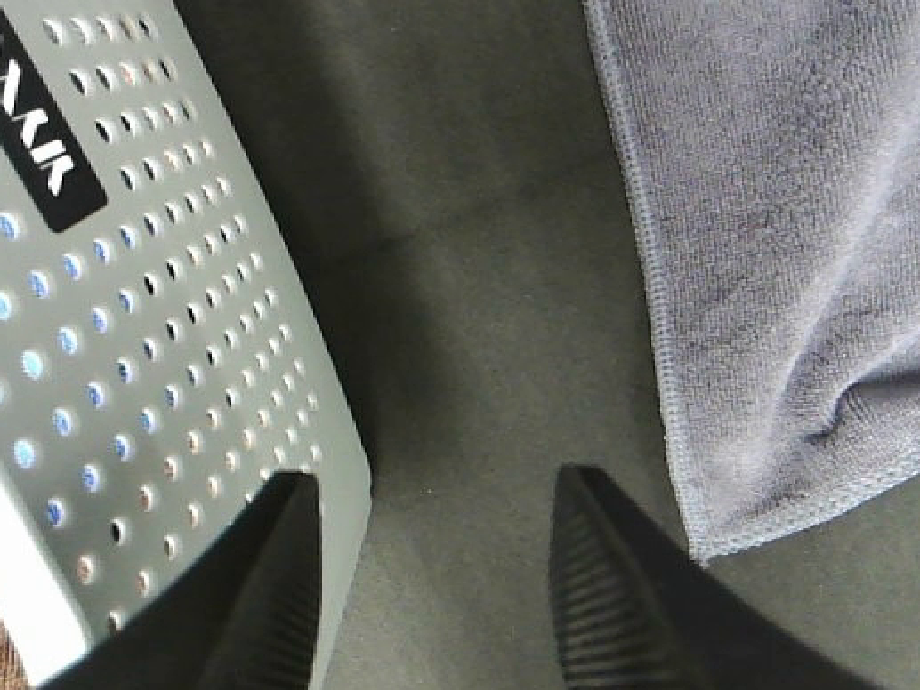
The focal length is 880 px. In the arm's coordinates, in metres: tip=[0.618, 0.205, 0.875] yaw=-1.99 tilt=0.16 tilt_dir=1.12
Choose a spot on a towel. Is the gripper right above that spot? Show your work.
Towel: at (799, 66)
Where the gripper would land: (500, 241)
Gap right in the picture ≈ 0.074 m
Gap up in the picture ≈ 0.050 m
Picture right, in the arm's axes = (cos(yaw), sin(yaw)) = (cos(-1.99), sin(-1.99)) = (-0.407, -0.913)
Picture up, in the arm's axes = (-sin(yaw), cos(yaw)) = (0.913, -0.407)
Move = gap right · picture right + gap up · picture up = 0.074 · (-0.407, -0.913) + 0.050 · (0.913, -0.407) = (0.016, -0.088) m
Goal = tip + move = (0.618, 0.205) + (0.016, -0.088) = (0.634, 0.117) m
Length of the move = √(0.016² + (-0.088)²) = 0.089 m
Lined up (within 0.02 m)? 0.089 ≥ 0.02, so no
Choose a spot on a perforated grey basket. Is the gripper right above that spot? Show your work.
Perforated grey basket: at (96, 358)
Where the gripper would land: (500, 241)
Gap right in the picture ≈ -0.060 m
Gap up in the picture ≈ 0.010 m, ignoring height (the point only appears below the landing spot because of the viewpoint)
Picture right, in the arm's axes = (cos(yaw), sin(yaw)) = (cos(-1.99), sin(-1.99)) = (-0.407, -0.913)
Picture up, in the arm's axes = (-sin(yaw), cos(yaw)) = (0.913, -0.407)
Move = gap right · picture right + gap up · picture up = -0.060 · (-0.407, -0.913) + 0.010 · (0.913, -0.407) = (0.034, 0.051) m
Goal = tip + move = (0.618, 0.205) + (0.034, 0.051) = (0.652, 0.256) m
Length of the move = √(0.034² + 0.051²) = 0.061 m
Lined up (within 0.02 m)? 0.061 ≥ 0.02, so no
